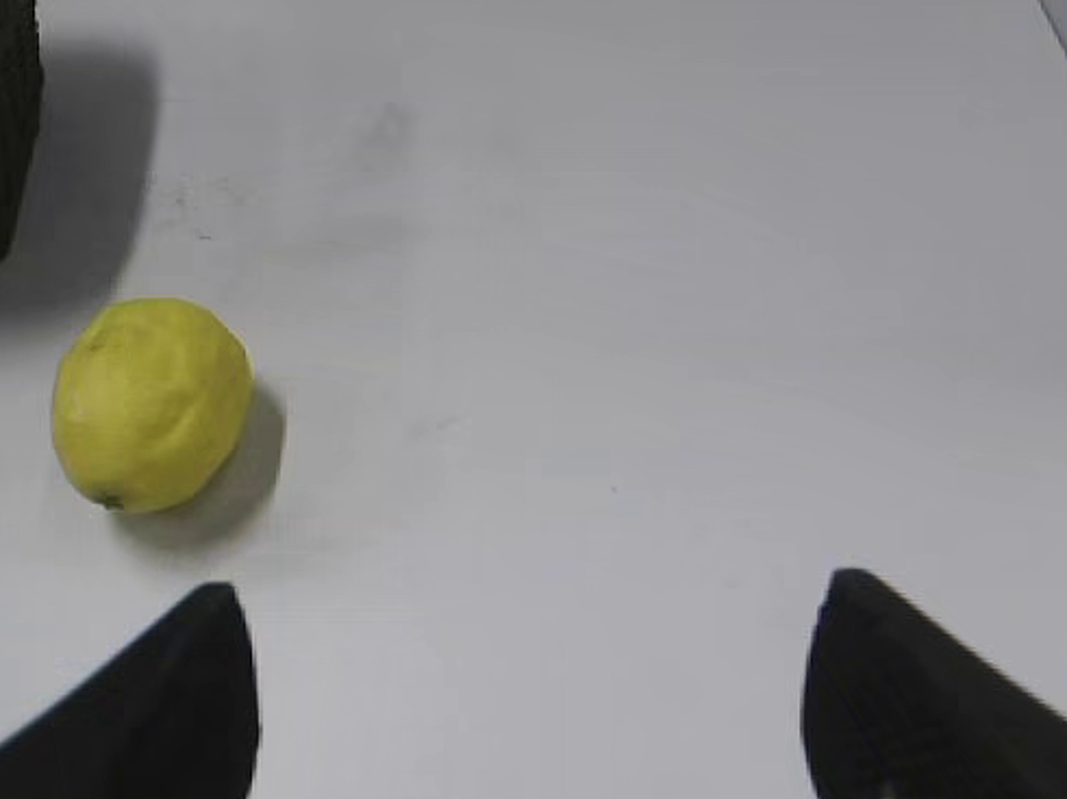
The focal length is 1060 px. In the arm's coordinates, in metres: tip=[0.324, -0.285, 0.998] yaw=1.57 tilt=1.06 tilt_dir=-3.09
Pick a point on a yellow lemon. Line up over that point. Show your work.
Yellow lemon: at (148, 402)
Going straight down, the gripper lands: below the image
Error right in the image ~ -0.145 m
Error up in the image ~ 0.180 m
Image right, in the arm's axes = (cos(yaw), sin(yaw)) = (cos(1.57), sin(1.57)) = (0.001, 1.000)
Image up, in the arm's axes = (-sin(yaw), cos(yaw)) = (-1.000, 0.001)
Move = error right * image right + error up * image up = -0.145 * (0.001, 1.000) + 0.180 * (-1.000, 0.001) = (-0.180, -0.145) m
Goal = tip + move = (0.324, -0.285) + (-0.180, -0.145) = (0.144, -0.430) m
Distance to move = sqrt((-0.180)**2 + (-0.145)**2) = 0.231 m
Lined up before the move (within 0.02 m)? 0.231 >= 0.02, so no
